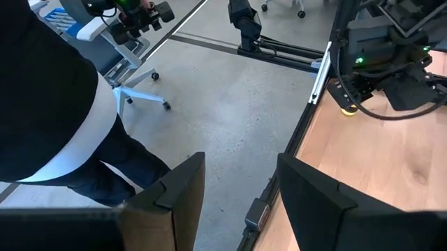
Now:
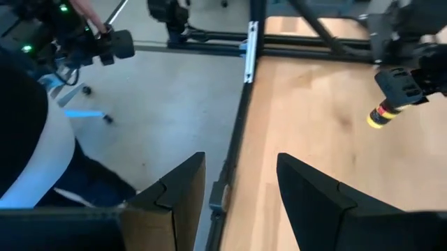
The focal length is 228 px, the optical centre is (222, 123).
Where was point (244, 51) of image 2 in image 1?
[315, 69]
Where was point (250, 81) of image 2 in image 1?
[314, 102]
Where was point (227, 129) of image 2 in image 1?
[276, 142]
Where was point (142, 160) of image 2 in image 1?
[188, 152]
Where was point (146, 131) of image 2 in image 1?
[198, 125]
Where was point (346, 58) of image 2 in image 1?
[437, 99]
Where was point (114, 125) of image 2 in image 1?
[170, 113]
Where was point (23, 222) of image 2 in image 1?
on the gripper
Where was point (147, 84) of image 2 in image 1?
[209, 81]
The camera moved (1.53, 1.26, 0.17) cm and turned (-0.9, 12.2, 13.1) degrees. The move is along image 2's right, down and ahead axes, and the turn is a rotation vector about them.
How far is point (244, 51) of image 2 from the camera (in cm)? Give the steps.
Match in image 1: (315, 69)
Lens distortion: small
Corrected for the turn = (315, 69) rotated by (0.9, -12.2, -13.1) degrees = (249, 55)
Disparity in x = 249 - 244 = 5 px, too small to triangulate
Depth by eye ≈ 65.6 cm
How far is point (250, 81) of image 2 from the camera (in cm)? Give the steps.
Match in image 1: (314, 102)
Lens distortion: small
Corrected for the turn = (314, 102) rotated by (0.9, -12.2, -13.1) degrees = (255, 86)
Disparity in x = 255 - 250 = 5 px, too small to triangulate
Depth by eye ≈ 60.6 cm
